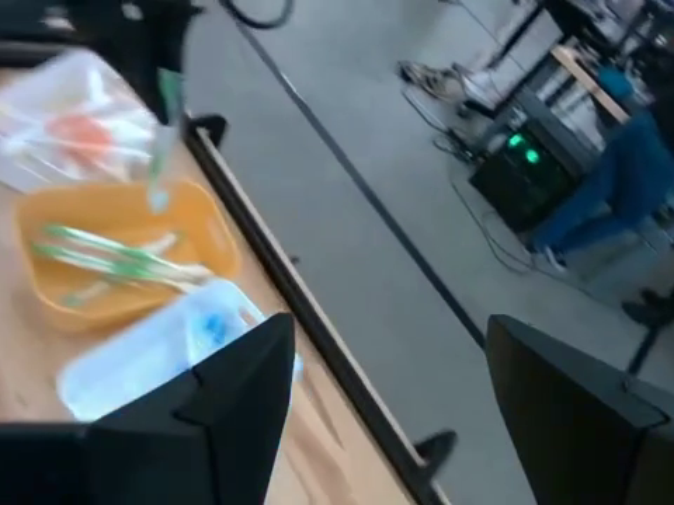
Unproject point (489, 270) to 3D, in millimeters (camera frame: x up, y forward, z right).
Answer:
(-98, 2530, 853)

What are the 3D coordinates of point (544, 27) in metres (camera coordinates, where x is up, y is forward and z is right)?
(1.667, 3.314, 1.533)

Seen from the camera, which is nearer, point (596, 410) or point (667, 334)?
point (596, 410)

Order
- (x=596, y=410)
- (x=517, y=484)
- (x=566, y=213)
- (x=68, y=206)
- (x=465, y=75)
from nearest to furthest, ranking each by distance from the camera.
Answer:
(x=596, y=410) < (x=68, y=206) < (x=517, y=484) < (x=566, y=213) < (x=465, y=75)

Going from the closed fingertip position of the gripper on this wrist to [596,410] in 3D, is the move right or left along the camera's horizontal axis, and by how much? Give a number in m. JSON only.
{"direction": "right", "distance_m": 0.024}

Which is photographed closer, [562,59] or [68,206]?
[68,206]

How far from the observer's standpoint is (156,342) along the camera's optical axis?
0.50 metres

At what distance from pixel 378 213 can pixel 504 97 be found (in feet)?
5.88

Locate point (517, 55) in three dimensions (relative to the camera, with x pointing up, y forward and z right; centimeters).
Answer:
(153.4, 349.5, 140.4)

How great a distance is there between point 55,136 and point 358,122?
2.41m

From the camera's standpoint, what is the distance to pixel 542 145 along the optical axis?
2.73 meters

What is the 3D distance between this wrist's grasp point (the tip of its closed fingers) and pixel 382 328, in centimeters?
183.1

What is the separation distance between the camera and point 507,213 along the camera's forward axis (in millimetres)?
2936

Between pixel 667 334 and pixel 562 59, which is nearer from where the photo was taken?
pixel 562 59

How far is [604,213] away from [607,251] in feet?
2.57

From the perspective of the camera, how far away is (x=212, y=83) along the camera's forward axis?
2.35 metres

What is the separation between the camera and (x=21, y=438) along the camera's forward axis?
0.118ft

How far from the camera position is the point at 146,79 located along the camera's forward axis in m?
0.31

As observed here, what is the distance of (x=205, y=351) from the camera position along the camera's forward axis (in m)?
0.47

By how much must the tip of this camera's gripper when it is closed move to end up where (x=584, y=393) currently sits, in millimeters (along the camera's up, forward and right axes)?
(-3, -41, 24)

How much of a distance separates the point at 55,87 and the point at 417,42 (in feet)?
12.87

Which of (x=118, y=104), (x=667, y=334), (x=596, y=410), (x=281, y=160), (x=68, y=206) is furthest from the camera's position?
(x=667, y=334)

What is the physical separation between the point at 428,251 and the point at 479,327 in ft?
1.51

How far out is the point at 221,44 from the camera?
102.07 inches

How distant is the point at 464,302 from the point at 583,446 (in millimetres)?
2285

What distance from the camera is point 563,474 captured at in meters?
0.07

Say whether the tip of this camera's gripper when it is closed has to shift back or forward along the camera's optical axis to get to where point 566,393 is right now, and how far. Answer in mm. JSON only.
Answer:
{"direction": "back", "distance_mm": 36}
